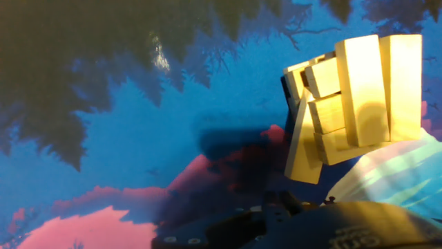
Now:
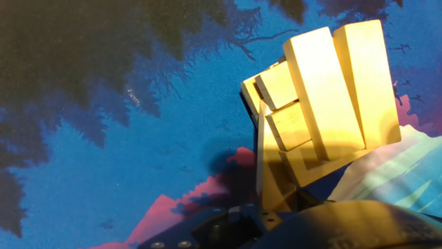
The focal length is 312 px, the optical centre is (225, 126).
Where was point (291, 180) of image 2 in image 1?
[321, 158]
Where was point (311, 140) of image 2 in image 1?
[344, 128]
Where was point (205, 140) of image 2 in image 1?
[245, 114]
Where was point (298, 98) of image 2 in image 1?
[340, 91]
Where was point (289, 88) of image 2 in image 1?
[335, 81]
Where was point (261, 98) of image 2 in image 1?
[305, 86]
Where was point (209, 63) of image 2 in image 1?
[259, 47]
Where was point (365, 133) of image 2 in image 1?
[392, 128]
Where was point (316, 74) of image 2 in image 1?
[361, 73]
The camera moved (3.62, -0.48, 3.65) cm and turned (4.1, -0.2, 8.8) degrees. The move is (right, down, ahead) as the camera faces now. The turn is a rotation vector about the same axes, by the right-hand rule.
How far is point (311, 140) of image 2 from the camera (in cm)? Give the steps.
Match in image 1: (344, 128)
Lens distortion: small
Corrected for the turn = (344, 128) rotated by (-4.1, 0.2, -8.8) degrees = (346, 132)
Disparity in x = 346 - 311 = 35 px
Pixels from centre = 346 - 225 = 121 px
Depth = (focal length * move right - pixels from centre * move ahead) / disparity = (312 * 3.62 - 121 * 3.65) / 35 = (1129.44 - 441.65) / 35 = 687.79 / 35 = 19.7 cm
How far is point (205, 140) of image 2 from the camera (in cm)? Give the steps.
Match in image 1: (245, 114)
Lens distortion: small
Corrected for the turn = (245, 114) rotated by (-4.1, 0.2, -8.8) degrees = (246, 133)
Disparity in x = 246 - 205 = 41 px
Pixels from centre = 246 - 225 = 21 px
Depth = (focal length * move right - pixels from centre * move ahead) / disparity = (312 * 3.62 - 21 * 3.65) / 41 = (1129.44 - 76.65) / 41 = 1052.79 / 41 = 25.7 cm
